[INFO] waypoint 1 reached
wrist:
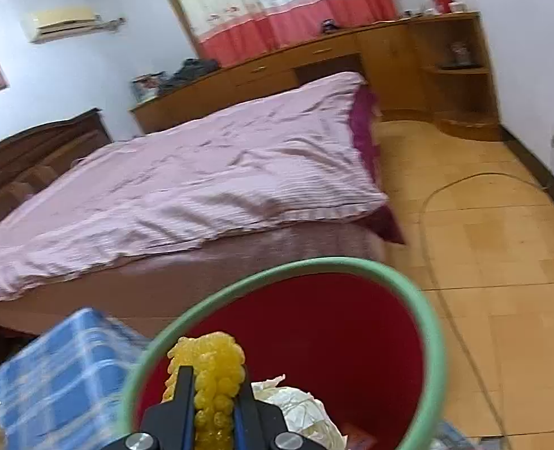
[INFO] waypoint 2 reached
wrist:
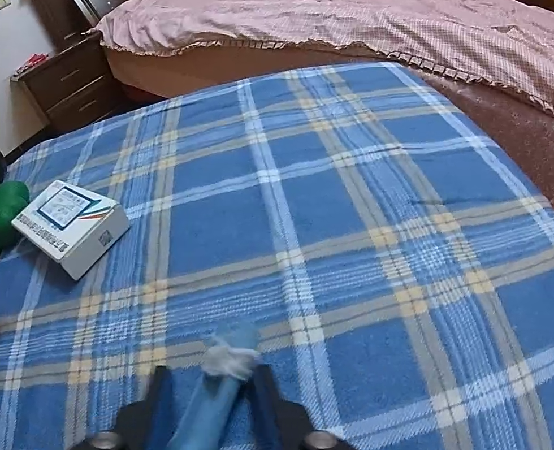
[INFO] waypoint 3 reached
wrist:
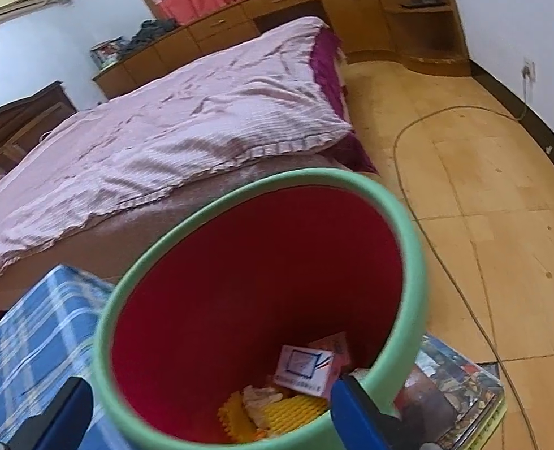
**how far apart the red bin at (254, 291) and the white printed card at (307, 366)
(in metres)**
0.10

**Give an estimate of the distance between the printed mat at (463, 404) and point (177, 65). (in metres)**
3.20

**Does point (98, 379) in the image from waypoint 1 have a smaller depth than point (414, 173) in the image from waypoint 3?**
yes

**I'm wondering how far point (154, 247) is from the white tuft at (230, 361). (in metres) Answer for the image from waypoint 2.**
0.09

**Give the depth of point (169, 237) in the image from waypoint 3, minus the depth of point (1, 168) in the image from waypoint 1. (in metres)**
-1.53

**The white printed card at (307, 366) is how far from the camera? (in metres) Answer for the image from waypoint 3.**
0.34

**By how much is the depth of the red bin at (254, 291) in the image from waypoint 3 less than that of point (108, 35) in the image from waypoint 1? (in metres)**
2.70

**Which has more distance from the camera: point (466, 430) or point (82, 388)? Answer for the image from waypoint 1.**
point (466, 430)

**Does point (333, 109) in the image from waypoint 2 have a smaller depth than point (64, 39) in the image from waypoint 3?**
yes

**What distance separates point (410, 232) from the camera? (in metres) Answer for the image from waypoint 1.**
1.32

